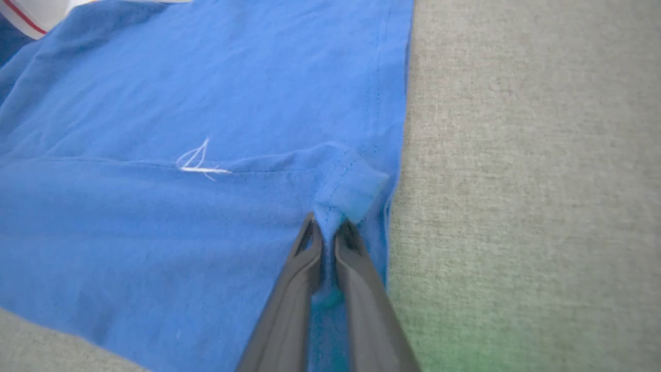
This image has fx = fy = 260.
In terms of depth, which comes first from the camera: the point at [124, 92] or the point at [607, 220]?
The point at [607, 220]
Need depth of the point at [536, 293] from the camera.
8.5cm
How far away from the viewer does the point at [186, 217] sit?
11.6cm
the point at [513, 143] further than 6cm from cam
Yes
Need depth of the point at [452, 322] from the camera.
8.7cm
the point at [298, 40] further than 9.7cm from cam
Yes
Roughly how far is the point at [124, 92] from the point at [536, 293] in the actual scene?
24.5cm
